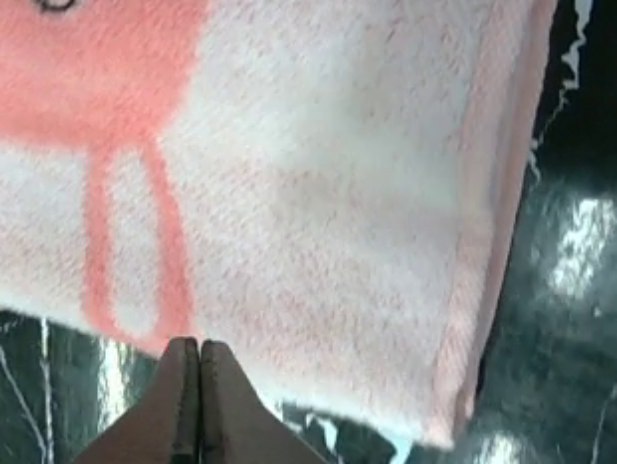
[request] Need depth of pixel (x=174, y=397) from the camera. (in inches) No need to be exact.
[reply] Roughly 4 in.
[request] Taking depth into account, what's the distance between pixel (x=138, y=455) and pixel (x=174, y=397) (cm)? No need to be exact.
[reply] Roughly 2 cm.
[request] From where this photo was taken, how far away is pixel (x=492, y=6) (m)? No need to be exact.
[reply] Roughly 0.14 m.
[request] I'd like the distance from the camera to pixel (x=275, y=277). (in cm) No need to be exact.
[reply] Roughly 18 cm.
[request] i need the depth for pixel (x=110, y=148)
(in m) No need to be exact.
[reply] Roughly 0.19 m.
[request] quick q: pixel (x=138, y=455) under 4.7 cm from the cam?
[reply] Nope.
